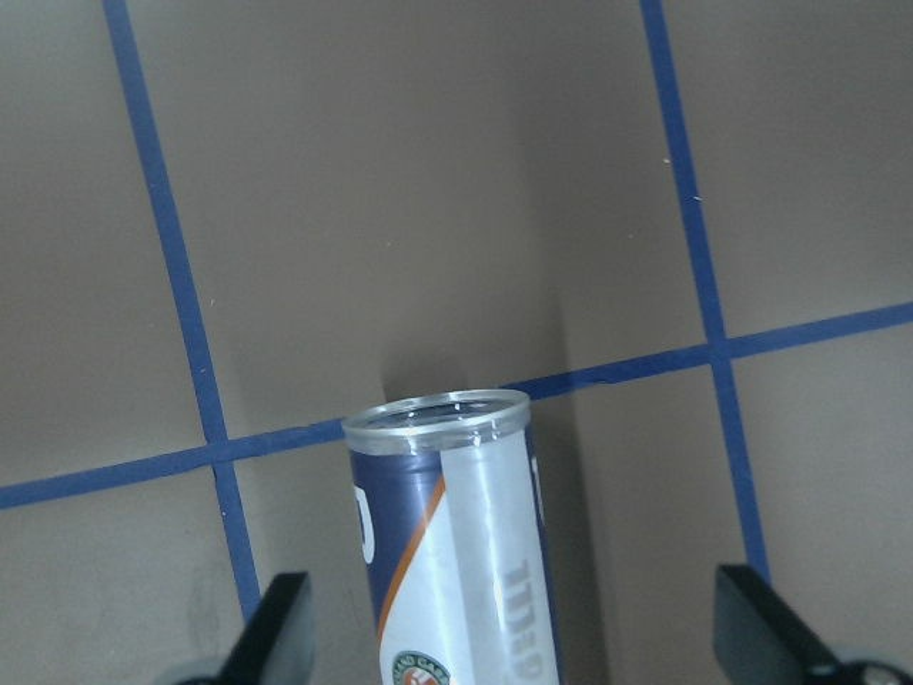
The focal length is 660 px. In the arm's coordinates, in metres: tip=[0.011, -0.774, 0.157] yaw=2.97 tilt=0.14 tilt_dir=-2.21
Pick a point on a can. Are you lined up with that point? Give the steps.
Can: at (448, 498)
Where the gripper would land: (480, 509)
Offset right in the image ≈ -0.012 m
Offset up in the image ≈ 0.005 m
Image right, in the arm's axes = (cos(yaw), sin(yaw)) = (cos(2.97), sin(2.97)) = (-0.985, 0.171)
Image up, in the arm's axes = (-sin(yaw), cos(yaw)) = (-0.171, -0.985)
Move = offset right · image right + offset up · image up = -0.012 · (-0.985, 0.171) + 0.005 · (-0.171, -0.985) = (0.011, -0.007) m
New position = tip + move = (0.011, -0.774) + (0.011, -0.007) = (0.022, -0.781) m
Distance to move = √(0.011² + (-0.007)²) = 0.013 m
Lined up (within 0.02 m)? 0.013 < 0.02, so yes
